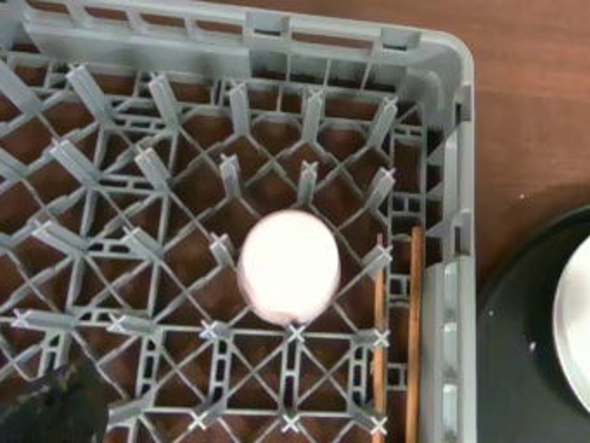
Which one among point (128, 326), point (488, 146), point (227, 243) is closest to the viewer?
point (227, 243)

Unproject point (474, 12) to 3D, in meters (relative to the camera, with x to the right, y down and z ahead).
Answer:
(0.174, -0.203, 0.516)

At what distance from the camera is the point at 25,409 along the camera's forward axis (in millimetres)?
83

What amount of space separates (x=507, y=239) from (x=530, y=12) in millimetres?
235

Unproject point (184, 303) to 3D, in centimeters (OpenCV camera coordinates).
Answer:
(-8.0, 6.0, 44.0)

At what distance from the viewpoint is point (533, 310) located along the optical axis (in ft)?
1.465

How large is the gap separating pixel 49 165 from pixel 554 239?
0.412 metres

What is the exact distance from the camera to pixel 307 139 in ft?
1.498

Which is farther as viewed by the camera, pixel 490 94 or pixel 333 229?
pixel 490 94

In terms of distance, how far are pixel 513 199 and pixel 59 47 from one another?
389 millimetres

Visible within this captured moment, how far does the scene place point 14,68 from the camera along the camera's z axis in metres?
0.480

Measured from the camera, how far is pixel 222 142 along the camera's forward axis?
1.519 feet

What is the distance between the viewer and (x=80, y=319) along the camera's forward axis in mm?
429

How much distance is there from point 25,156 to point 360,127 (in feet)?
0.857

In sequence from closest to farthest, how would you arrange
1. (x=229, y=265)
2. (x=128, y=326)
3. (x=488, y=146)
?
1. (x=128, y=326)
2. (x=229, y=265)
3. (x=488, y=146)

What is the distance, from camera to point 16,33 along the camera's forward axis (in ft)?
1.487

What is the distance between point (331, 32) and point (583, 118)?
0.873 ft

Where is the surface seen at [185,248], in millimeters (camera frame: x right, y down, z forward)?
(-81, 20, 452)

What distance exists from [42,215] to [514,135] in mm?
390

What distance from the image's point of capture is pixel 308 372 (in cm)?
42.6

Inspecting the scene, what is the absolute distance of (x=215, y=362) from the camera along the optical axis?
42.1 centimetres

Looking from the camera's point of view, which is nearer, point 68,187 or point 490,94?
point 68,187

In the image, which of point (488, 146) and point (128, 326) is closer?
point (128, 326)
